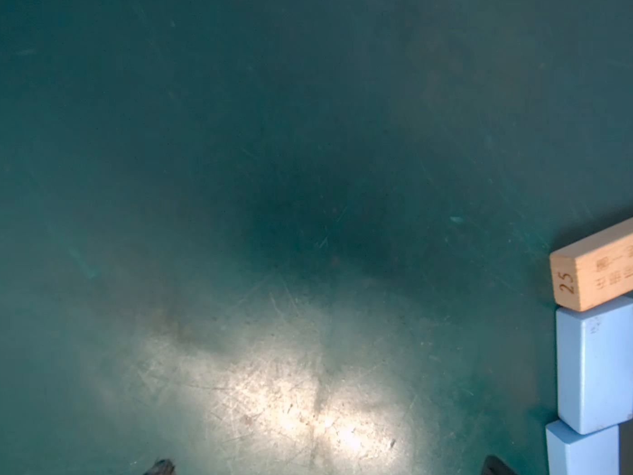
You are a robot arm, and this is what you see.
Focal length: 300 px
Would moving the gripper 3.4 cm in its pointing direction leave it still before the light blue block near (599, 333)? yes
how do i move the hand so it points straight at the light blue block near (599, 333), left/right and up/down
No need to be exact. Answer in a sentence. That's 12 cm to the right and 1 cm up.
